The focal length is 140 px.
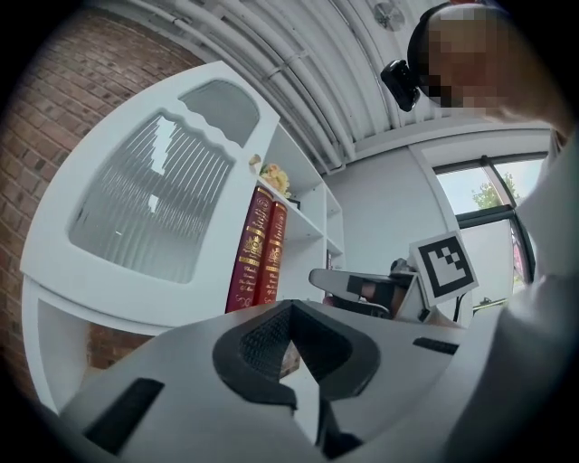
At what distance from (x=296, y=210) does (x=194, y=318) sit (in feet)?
1.248

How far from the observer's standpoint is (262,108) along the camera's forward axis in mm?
354

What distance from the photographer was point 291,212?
443 mm

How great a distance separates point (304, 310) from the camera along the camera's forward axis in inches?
3.49

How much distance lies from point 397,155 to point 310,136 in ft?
3.122

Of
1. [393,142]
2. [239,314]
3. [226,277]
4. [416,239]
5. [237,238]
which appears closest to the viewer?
[239,314]

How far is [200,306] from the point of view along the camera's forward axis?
0.161 metres

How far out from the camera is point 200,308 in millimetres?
160

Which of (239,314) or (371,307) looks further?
(371,307)

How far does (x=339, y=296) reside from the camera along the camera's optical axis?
0.455ft

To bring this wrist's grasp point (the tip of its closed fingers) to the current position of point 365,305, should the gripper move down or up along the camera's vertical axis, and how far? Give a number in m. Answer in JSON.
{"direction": "down", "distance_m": 0.025}

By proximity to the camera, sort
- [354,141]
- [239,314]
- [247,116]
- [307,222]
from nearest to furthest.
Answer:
[239,314], [247,116], [307,222], [354,141]

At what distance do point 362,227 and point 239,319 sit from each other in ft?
4.125

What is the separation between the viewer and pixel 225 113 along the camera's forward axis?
24.6cm

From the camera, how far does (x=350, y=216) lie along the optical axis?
1.233 m

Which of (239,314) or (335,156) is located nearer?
(239,314)

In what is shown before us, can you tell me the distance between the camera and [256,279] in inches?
9.64

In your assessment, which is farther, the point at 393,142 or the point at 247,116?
the point at 393,142

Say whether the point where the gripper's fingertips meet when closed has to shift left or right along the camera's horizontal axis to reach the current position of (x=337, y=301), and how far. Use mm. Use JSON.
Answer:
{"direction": "right", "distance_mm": 49}

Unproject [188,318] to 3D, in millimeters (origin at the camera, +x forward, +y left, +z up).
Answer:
(143, 139, -118)

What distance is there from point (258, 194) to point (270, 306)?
24.0 centimetres

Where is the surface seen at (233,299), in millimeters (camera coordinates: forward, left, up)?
(202, 92, -110)

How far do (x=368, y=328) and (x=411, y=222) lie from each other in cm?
124.3

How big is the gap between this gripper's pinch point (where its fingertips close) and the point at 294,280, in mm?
503

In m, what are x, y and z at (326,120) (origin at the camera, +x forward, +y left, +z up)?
(1.140, -0.370, 1.144)

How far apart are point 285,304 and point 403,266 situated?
0.447ft

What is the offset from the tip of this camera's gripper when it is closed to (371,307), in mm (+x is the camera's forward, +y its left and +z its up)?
(14, -80, -28)
